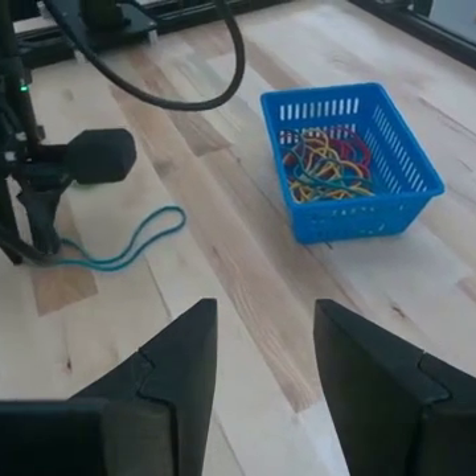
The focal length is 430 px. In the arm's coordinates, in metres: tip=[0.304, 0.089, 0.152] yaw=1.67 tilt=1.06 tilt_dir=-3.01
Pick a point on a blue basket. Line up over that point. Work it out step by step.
Blue basket: pixel (355, 106)
Going straight down, the gripper lands at: (260, 472)
Gap right in the picture ≈ 0.104 m
Gap up in the picture ≈ 0.304 m
Picture right, in the arm's axes = (cos(yaw), sin(yaw)) = (cos(1.67), sin(1.67)) = (-0.099, 0.995)
Picture up, in the arm's axes = (-sin(yaw), cos(yaw)) = (-0.995, -0.099)
Move = gap right * picture right + gap up * picture up = 0.104 * (-0.099, 0.995) + 0.304 * (-0.995, -0.099) = (-0.313, 0.073) m
Target = tip + move = (0.304, 0.089) + (-0.313, 0.073) = (-0.009, 0.162) m
Distance to move = sqrt((-0.313)^2 + 0.073^2) = 0.321 m
Already lined up (within 0.02 m)? 0.321 >= 0.02, so no
